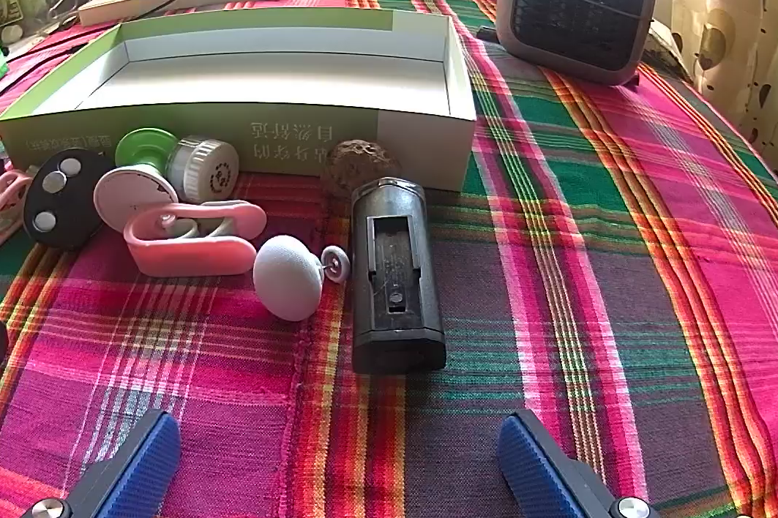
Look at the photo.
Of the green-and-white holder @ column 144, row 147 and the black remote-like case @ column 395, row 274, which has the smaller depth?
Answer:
black remote-like case
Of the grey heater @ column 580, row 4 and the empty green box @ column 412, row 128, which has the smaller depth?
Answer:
empty green box
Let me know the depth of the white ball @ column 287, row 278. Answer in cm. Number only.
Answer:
13.0
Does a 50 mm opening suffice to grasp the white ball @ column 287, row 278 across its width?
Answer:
yes
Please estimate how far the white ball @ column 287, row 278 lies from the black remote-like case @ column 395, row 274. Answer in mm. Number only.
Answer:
31
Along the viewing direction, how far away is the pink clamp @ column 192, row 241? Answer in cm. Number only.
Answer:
14.0
